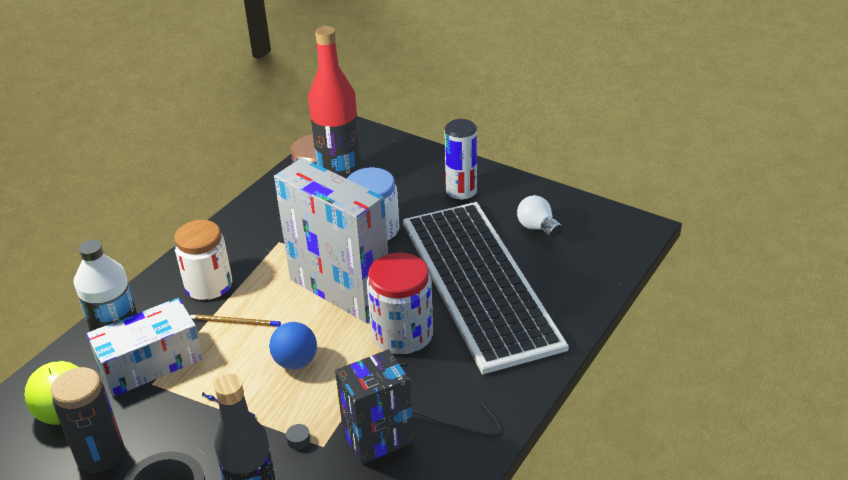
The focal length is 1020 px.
How big is the jar at x=203, y=259 along its longest side?
Options: 0.12 m | 0.20 m | 0.34 m
Answer: 0.12 m
How far does the box at x=375, y=405 lie from the point of view of this shot?
Options: 2.10 m | 1.24 m
Answer: 1.24 m
In this image, is the jar at x=203, y=259 narrower than 0.051 m?
Options: Yes | No
Answer: No
Tell me how far into the scene the bottle at x=333, y=111 sits, measured from the camera.
Options: 3.16 m | 1.62 m | 6.17 m | 0.83 m
Answer: 1.62 m
